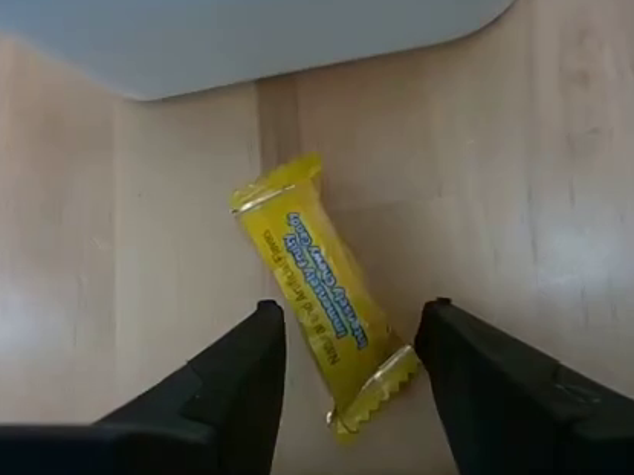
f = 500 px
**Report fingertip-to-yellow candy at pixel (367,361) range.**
1 centimeter

